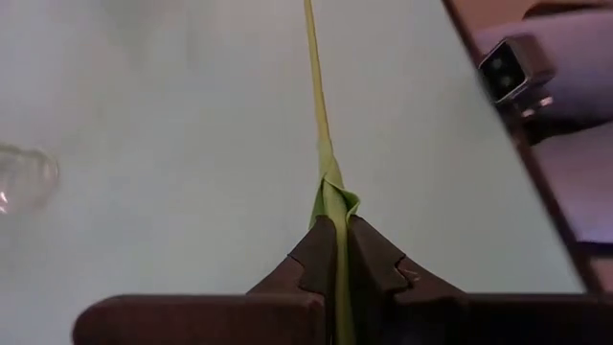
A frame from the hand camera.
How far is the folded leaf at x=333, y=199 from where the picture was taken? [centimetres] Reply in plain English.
The distance from the camera to the folded leaf at x=333, y=199 is 11.2 cm.
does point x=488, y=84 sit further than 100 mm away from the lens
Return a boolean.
True
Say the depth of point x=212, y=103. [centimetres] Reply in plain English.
The distance from the camera to point x=212, y=103 is 28.2 cm.
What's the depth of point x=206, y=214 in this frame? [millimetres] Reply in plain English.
From the viewpoint of this photo, point x=206, y=214 is 252 mm away.
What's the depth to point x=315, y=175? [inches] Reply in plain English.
Point x=315, y=175 lies at roughly 10.6 in from the camera.
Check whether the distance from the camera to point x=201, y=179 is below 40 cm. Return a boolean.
True
